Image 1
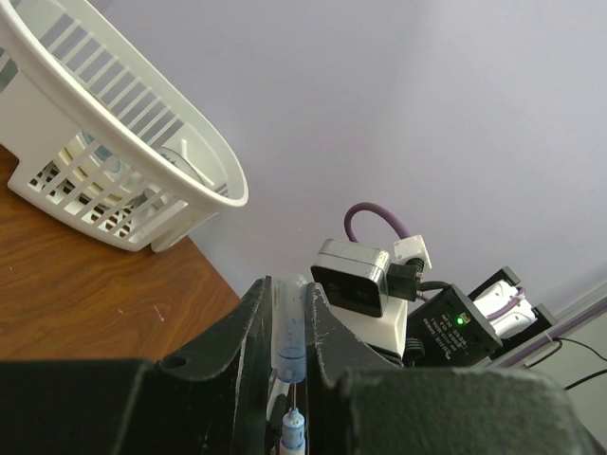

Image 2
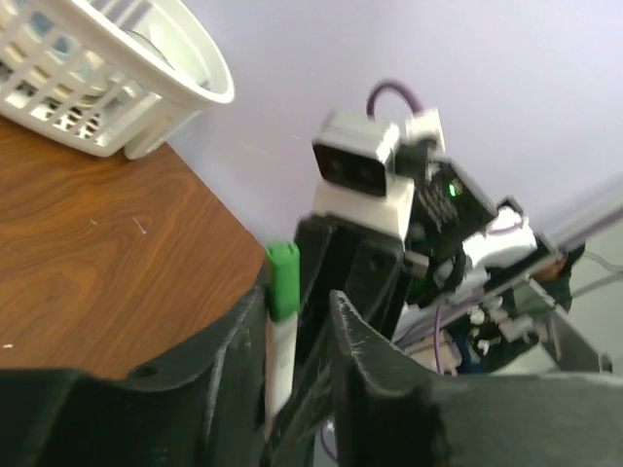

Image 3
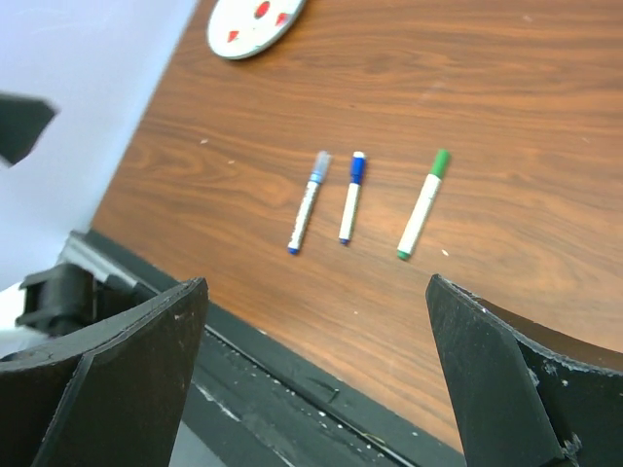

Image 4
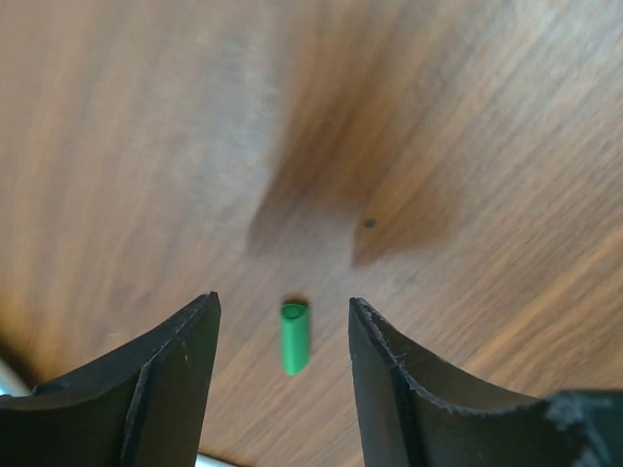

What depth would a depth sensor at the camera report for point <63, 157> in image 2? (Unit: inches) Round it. 16 in.
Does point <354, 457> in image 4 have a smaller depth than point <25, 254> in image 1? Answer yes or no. Yes.
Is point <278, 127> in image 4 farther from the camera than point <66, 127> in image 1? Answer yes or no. No.
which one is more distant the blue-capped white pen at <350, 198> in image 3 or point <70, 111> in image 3 Point <70, 111> in image 3.
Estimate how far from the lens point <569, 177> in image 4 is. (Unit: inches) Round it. 5 in.
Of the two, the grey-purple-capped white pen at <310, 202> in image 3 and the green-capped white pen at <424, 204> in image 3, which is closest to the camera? The green-capped white pen.
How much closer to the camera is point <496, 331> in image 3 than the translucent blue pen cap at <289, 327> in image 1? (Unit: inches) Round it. 2 in.
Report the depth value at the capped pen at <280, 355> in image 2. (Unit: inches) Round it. 6 in.
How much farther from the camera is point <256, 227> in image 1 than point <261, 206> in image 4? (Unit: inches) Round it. 24 in.
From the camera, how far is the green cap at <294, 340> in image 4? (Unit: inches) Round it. 7 in.
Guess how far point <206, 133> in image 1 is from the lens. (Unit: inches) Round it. 28 in.
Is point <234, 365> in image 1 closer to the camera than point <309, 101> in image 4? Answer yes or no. Yes.
